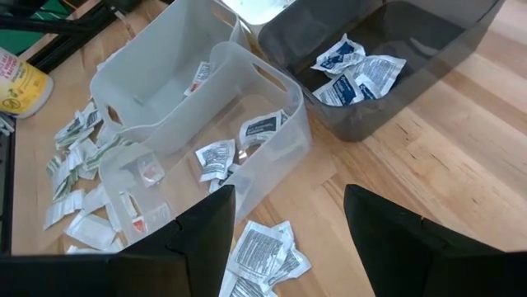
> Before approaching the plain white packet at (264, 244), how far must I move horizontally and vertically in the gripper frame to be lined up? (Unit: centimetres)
1.4 centimeters left, 12.0 centimeters down.
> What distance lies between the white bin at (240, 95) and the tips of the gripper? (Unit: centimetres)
About 25.6 centimeters.
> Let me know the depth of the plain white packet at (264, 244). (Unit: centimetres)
About 25.6 centimeters.
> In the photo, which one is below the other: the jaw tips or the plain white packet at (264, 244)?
The plain white packet at (264, 244).
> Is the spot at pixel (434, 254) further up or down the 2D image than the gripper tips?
Down.
